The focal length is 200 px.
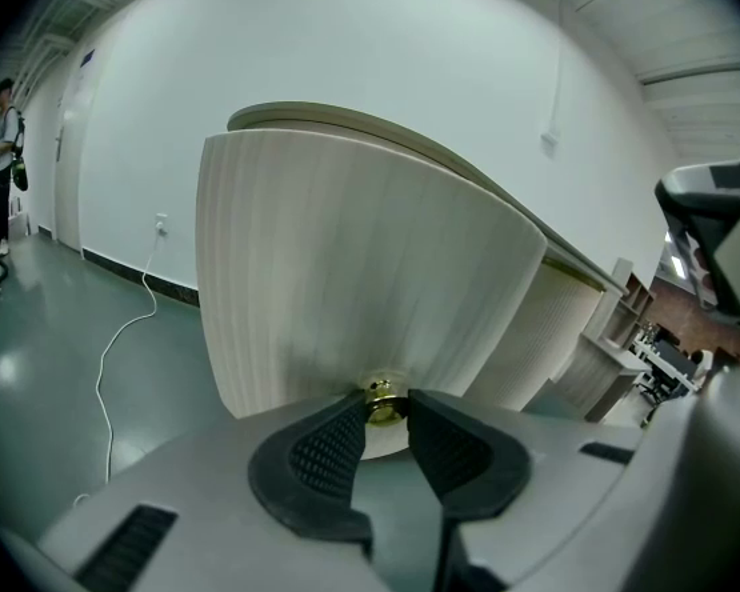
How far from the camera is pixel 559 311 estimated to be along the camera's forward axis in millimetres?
461

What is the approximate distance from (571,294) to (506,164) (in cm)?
62.4

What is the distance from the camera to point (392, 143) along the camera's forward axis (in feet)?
0.537

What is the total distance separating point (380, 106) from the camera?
0.606 meters

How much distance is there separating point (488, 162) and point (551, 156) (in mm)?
377

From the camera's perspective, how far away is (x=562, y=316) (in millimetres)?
458

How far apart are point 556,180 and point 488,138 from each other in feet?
1.419

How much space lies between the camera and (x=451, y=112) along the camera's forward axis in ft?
1.967

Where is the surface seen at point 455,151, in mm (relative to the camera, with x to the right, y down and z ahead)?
(342, -595, 668)

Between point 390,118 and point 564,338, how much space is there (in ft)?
3.331

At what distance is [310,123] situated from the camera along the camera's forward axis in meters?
0.156

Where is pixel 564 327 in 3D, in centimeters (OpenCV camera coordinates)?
(59.9, 10.3, 46.2)

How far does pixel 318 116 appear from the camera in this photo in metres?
0.149

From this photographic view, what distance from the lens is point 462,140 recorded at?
25.45 inches

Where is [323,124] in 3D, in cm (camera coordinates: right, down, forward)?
(-4.7, -16.4, 15.5)

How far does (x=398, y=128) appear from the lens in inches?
5.89

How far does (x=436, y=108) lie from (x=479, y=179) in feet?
2.452
